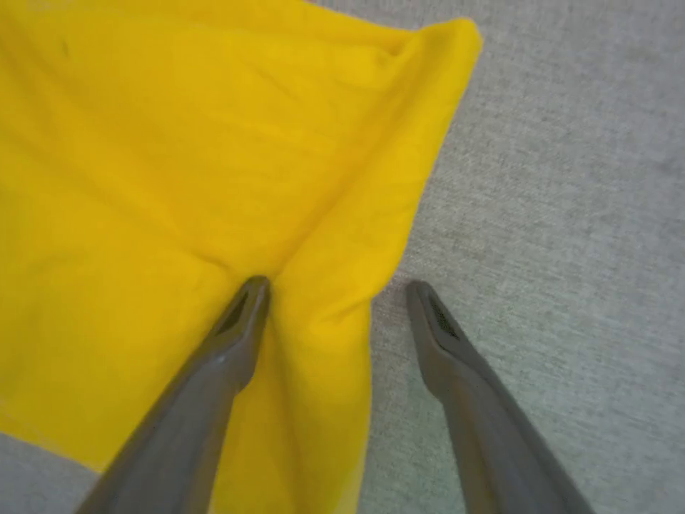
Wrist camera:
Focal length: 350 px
Question: I need the actual distance from the point at (265, 404) to the point at (466, 313), not the on-screen one. (in meters)
Answer: 0.063m

Question: Tell me the distance between the point at (360, 278) and the point at (626, 128). (in meters)
Answer: 0.078m

Question: Range to the point at (631, 260), in meters?
Answer: 0.092m

